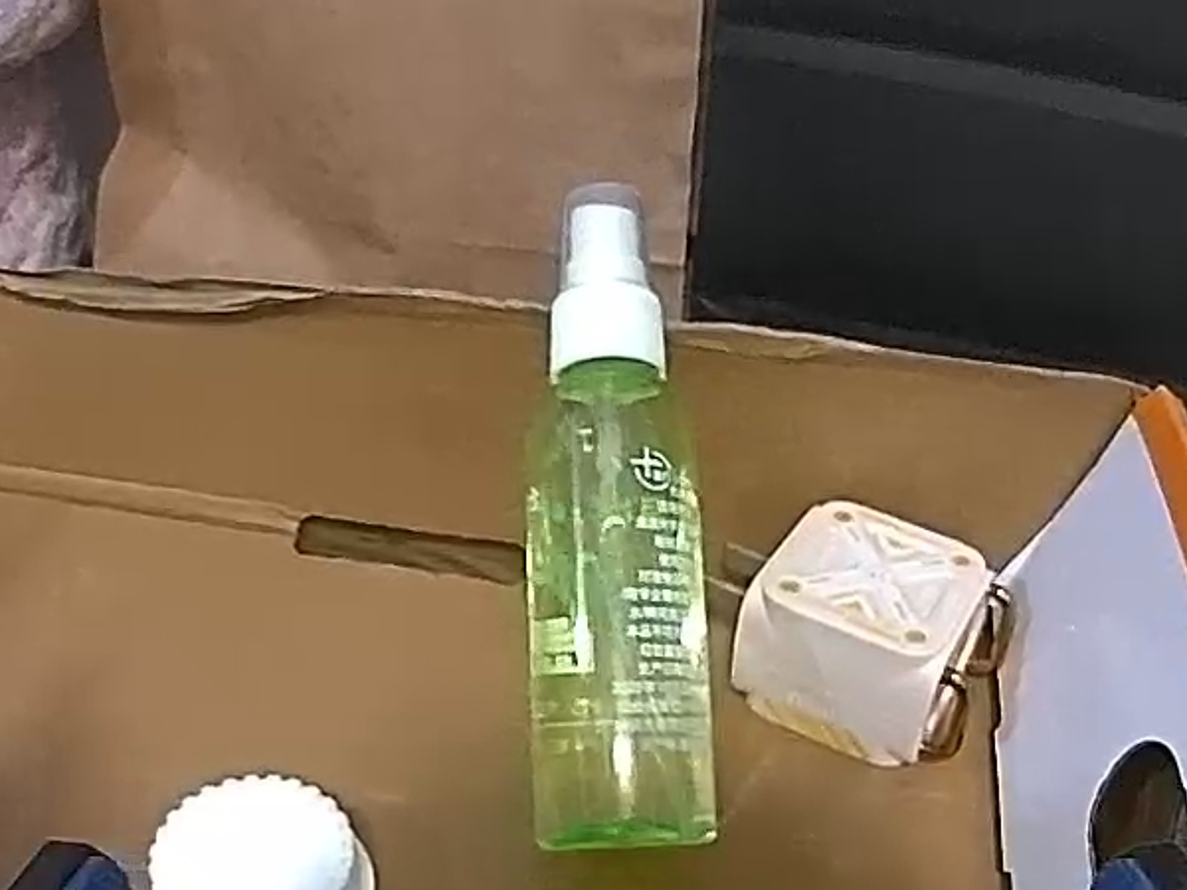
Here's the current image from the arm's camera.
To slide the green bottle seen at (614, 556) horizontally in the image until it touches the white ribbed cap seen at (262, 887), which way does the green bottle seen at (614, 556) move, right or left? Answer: left
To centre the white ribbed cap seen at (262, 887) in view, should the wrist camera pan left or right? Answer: left
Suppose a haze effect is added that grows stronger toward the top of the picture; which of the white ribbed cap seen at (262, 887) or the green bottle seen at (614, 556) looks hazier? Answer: the green bottle
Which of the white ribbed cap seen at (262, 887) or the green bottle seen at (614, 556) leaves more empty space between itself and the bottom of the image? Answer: the green bottle
